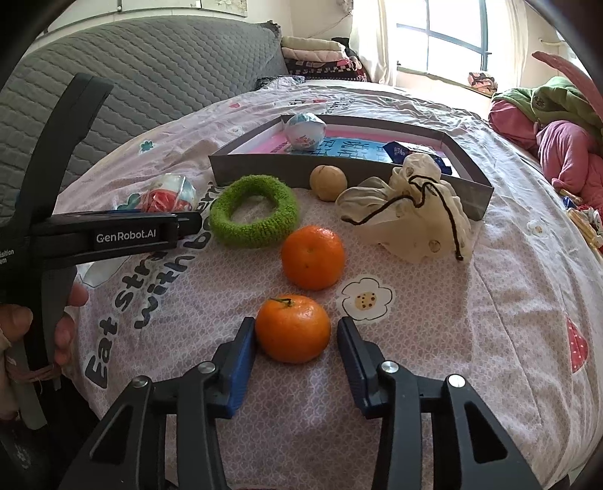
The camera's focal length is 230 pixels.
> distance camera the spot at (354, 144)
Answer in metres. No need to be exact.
Approx. 0.30 meters.
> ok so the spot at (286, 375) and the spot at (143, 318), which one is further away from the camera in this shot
The spot at (143, 318).
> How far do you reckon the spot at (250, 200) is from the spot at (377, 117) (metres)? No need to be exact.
Approx. 0.43 meters.
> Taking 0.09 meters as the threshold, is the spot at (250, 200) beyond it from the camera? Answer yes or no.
Yes.
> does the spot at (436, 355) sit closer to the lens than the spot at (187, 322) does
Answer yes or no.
Yes.
